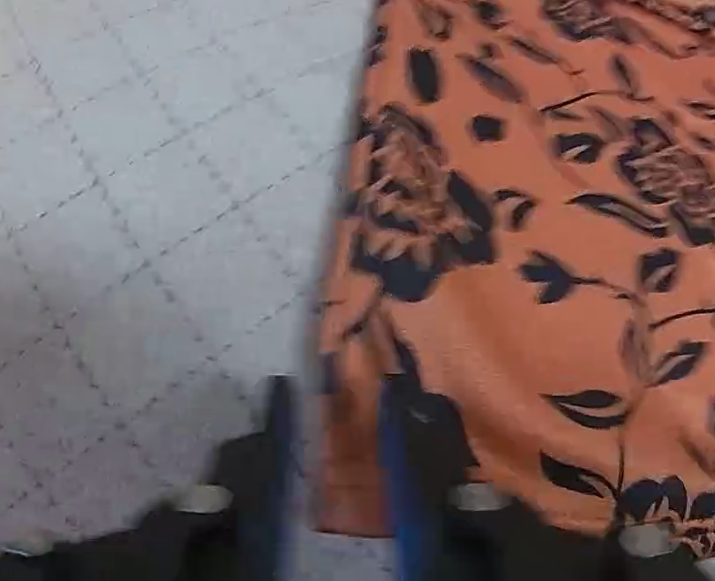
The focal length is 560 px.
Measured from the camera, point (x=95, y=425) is fourteen centimetres away.
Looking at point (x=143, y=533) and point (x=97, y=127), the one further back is point (x=97, y=127).
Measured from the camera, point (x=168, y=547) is seven centimetres away.
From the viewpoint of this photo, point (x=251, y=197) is eighteen centimetres away.
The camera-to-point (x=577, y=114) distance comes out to twenty-two centimetres.
